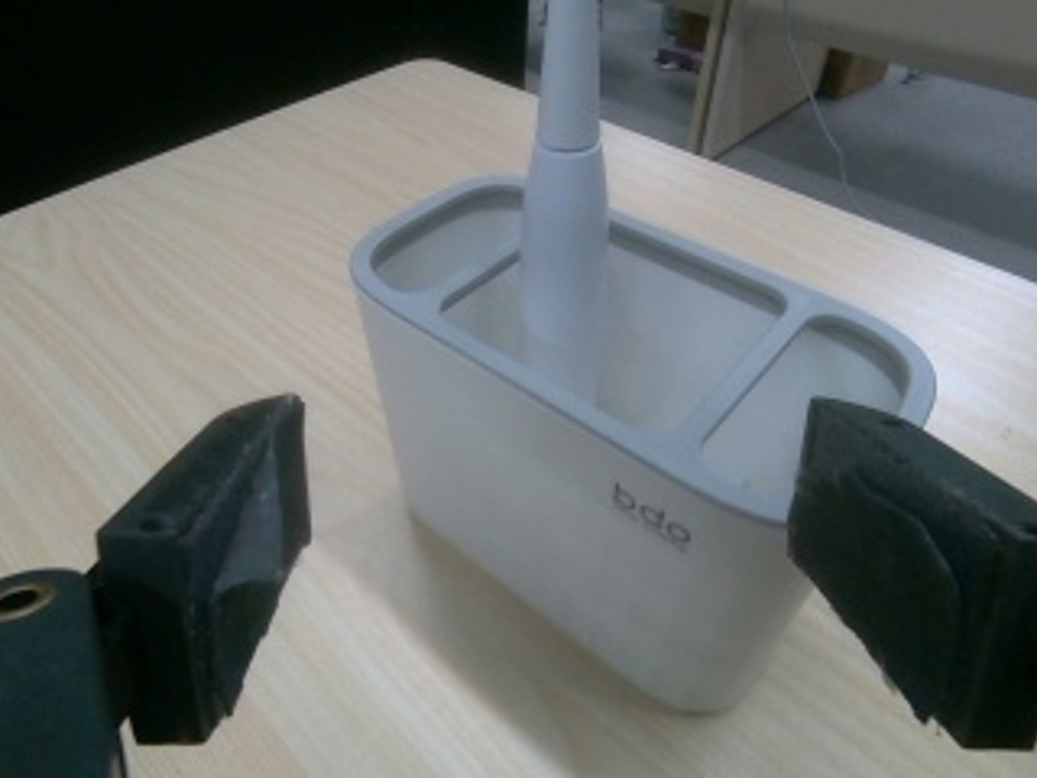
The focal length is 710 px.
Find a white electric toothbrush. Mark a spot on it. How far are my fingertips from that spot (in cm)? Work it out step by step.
Where the fingertips would meet: pixel (540, 429), depth ≈ 11.2 cm
White electric toothbrush: pixel (565, 238), depth ≈ 18.0 cm
Ahead = object depth − fingertip depth = 18.0 − 11.2 = 6.8 cm
Right of the fingertips ≈ 1.2 cm
Down from the fingertips ≈ -4.5 cm
Distance = √(ahead² + right² + down²) = √(6.8² + 1.2² + (-4.5)²) = 8.2 cm
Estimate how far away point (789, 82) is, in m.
1.881
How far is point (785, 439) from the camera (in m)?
0.198
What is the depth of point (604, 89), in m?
2.137
